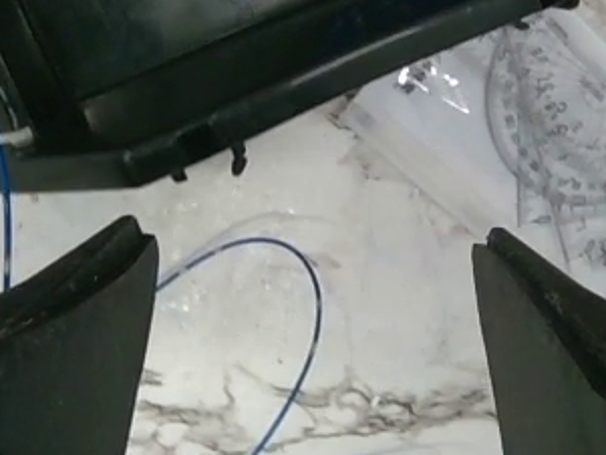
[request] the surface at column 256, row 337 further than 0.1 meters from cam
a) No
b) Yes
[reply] b
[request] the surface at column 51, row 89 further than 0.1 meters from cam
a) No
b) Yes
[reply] b
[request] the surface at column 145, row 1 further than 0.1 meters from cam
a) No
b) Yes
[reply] b
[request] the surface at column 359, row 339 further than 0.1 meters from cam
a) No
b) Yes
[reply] b
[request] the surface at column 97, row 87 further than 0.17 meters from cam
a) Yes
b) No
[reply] a
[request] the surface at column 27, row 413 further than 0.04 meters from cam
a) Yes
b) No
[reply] a
